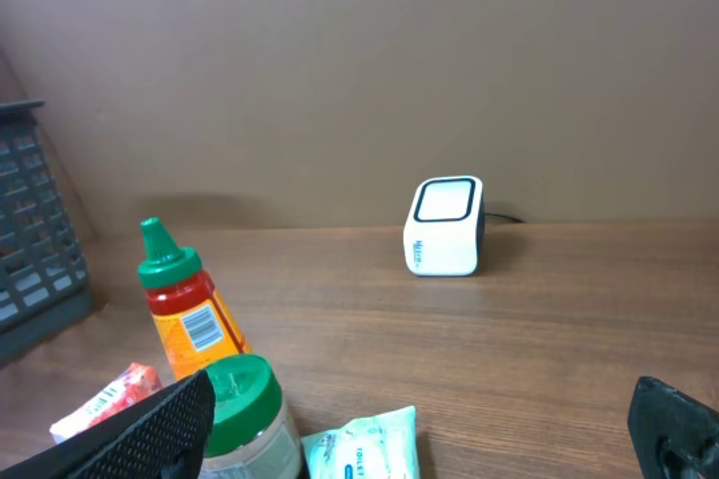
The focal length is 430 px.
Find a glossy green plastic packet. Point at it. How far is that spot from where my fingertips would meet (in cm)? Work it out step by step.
Where the fingertips would meet: at (421, 396), depth ~ 9.5 cm
Glossy green plastic packet: at (368, 450), depth ~ 27.0 cm
Forward = object depth - fingertip depth = 27.0 - 9.5 = 17.5 cm
Right of the fingertips ~ -3.4 cm
Down from the fingertips ~ 9.8 cm
Distance = sqrt(forward**2 + right**2 + down**2) = sqrt(17.5**2 + (-3.4)**2 + 9.8**2) = 20.3 cm
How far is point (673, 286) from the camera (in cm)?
43.2
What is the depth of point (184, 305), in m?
0.298
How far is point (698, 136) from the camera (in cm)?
51.5
